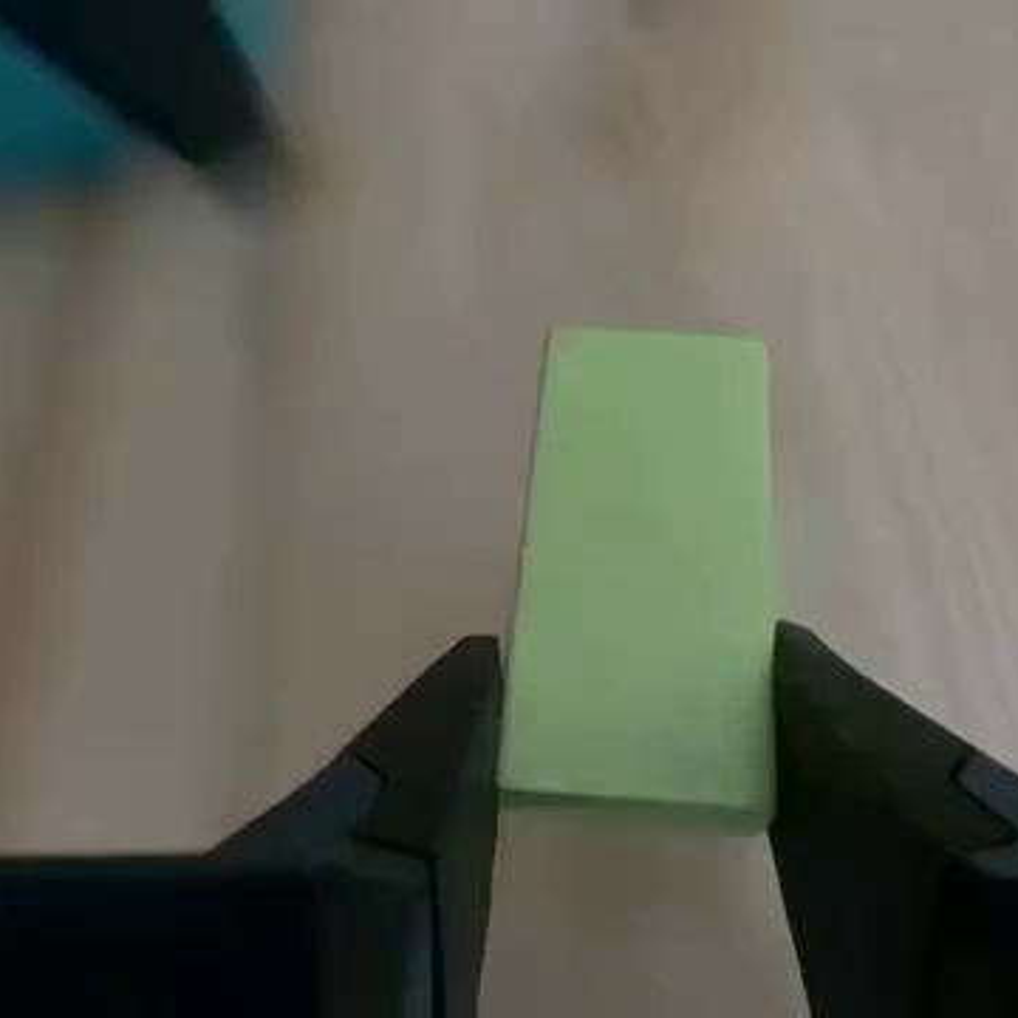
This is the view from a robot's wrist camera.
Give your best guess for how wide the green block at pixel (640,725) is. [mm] Approximately 28 mm.
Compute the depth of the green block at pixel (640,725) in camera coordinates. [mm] I'd say 93 mm.
